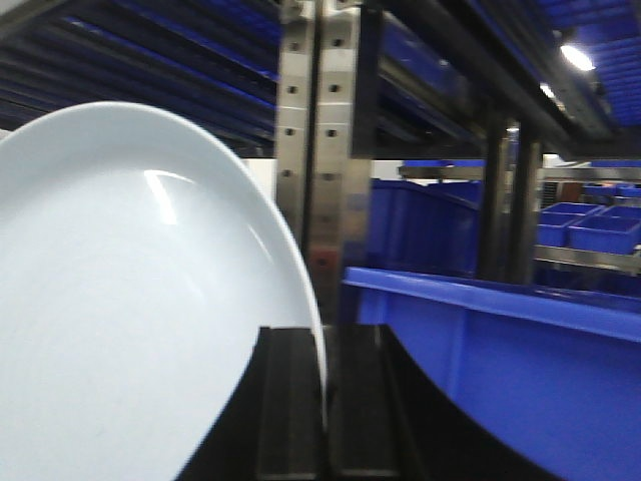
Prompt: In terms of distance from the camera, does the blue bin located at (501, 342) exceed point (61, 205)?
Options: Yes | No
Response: Yes

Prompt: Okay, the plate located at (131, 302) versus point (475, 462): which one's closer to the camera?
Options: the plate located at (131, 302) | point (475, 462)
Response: point (475, 462)

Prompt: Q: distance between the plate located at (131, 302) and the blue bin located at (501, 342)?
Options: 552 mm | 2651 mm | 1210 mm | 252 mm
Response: 252 mm

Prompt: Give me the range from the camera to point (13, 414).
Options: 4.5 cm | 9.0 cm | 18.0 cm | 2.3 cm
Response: 18.0 cm

